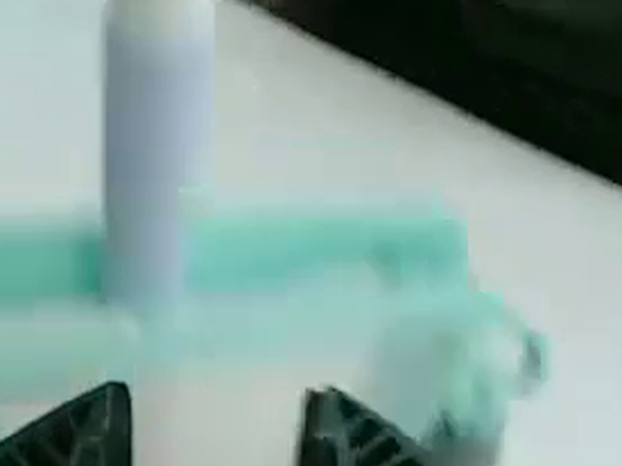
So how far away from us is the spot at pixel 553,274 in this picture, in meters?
Estimated at 0.475 m.

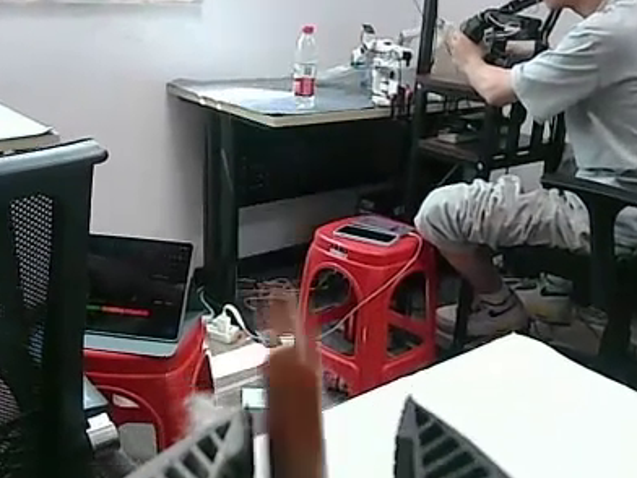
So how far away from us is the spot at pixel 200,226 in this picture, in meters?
Estimated at 2.626 m.

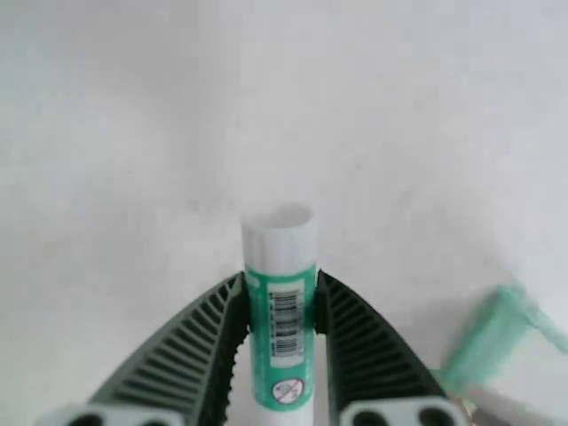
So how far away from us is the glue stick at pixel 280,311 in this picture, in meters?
Estimated at 0.115 m.

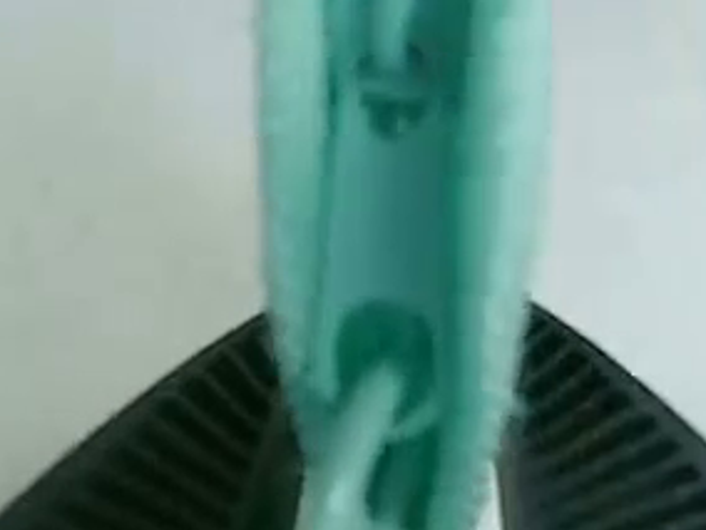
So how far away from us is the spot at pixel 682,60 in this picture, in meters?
Estimated at 0.417 m.

